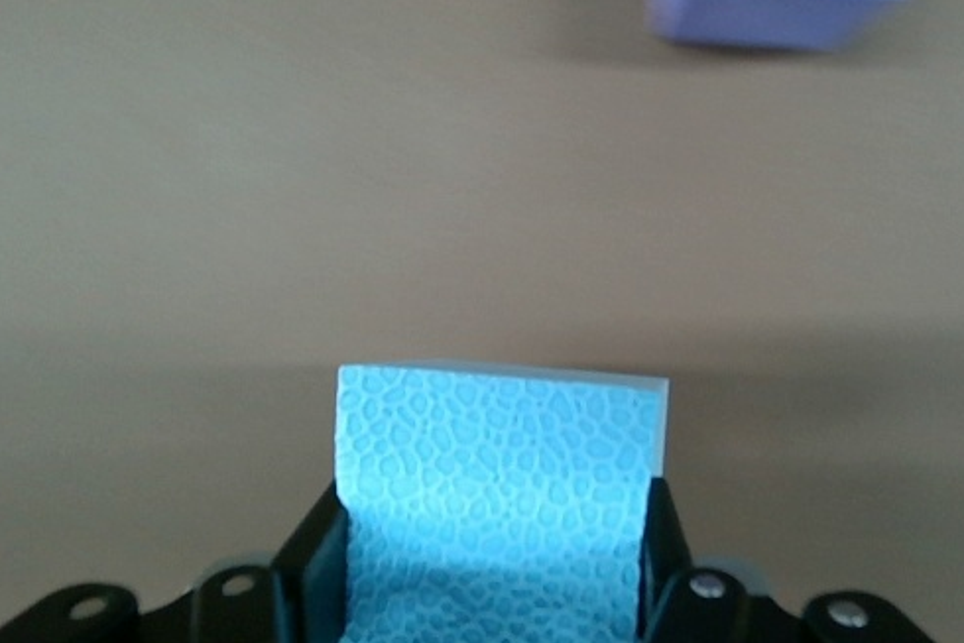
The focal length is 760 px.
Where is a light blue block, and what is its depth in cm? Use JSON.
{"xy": [494, 482], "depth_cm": 13.7}
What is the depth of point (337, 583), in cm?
13.9
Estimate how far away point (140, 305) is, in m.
0.27
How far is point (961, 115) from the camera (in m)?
0.26
